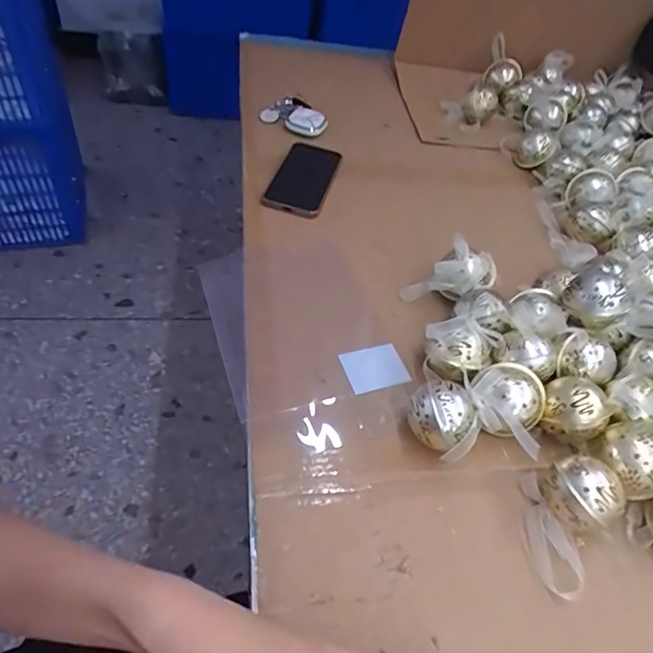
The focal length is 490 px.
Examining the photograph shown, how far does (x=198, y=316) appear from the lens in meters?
1.518

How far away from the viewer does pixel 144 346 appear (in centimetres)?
142.6

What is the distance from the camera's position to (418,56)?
3.035ft

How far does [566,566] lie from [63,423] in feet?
3.963

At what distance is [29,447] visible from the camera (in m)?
1.188

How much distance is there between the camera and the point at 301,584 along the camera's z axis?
331 millimetres

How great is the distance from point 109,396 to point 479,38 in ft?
3.861

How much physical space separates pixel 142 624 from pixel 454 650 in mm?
201

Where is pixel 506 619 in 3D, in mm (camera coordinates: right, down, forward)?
(123, 200, 337)

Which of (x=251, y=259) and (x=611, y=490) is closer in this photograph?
(x=611, y=490)

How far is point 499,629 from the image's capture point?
0.333 metres

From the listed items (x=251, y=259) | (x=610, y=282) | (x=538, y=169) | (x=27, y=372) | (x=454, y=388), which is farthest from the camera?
(x=27, y=372)

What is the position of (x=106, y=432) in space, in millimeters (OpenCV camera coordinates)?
(-546, 262, 1221)

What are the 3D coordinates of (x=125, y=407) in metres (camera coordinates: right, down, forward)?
(-0.520, 0.209, 1.275)

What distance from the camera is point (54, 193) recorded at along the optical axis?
1.492 m

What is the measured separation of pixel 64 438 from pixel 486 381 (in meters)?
1.126

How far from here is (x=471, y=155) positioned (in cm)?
75.3

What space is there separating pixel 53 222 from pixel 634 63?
1576mm

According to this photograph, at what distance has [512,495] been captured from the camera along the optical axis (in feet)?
1.289

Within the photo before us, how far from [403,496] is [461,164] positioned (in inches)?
20.95

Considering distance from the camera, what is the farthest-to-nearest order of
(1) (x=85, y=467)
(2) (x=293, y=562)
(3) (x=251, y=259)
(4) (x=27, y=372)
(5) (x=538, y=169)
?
(4) (x=27, y=372) → (1) (x=85, y=467) → (5) (x=538, y=169) → (3) (x=251, y=259) → (2) (x=293, y=562)

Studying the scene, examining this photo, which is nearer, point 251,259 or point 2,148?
point 251,259
